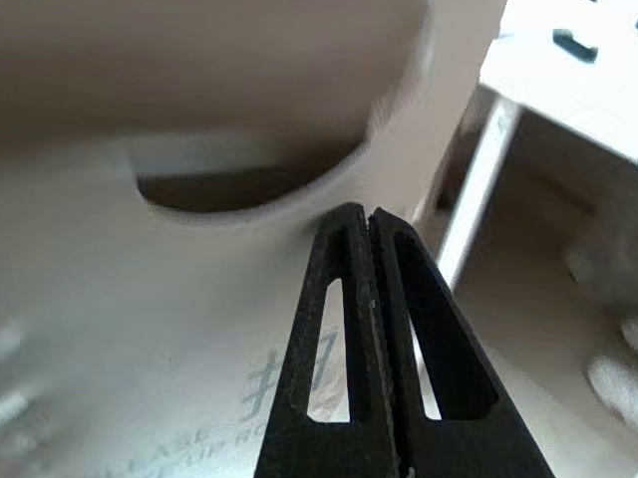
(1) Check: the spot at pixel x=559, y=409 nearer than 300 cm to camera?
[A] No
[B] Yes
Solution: B
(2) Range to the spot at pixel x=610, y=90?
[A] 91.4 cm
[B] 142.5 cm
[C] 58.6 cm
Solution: A
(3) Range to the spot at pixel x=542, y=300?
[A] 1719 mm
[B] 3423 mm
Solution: A
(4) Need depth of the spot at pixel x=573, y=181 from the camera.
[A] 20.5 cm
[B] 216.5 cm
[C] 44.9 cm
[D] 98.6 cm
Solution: B
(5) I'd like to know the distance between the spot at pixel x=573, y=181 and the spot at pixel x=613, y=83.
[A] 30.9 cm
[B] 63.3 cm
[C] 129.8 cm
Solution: C
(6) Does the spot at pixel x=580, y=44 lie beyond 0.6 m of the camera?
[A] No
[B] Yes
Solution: B
